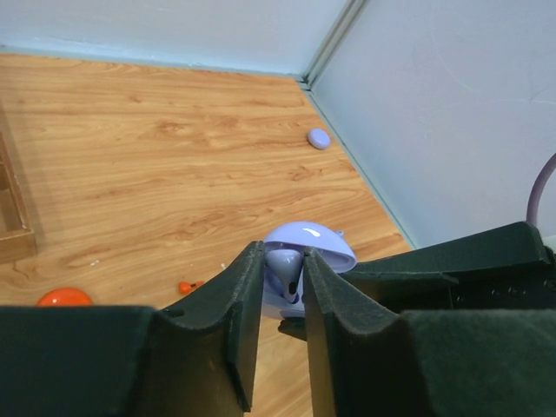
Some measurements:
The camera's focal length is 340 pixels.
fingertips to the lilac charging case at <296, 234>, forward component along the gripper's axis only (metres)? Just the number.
0.009
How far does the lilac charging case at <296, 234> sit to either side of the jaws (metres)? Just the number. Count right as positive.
0.007
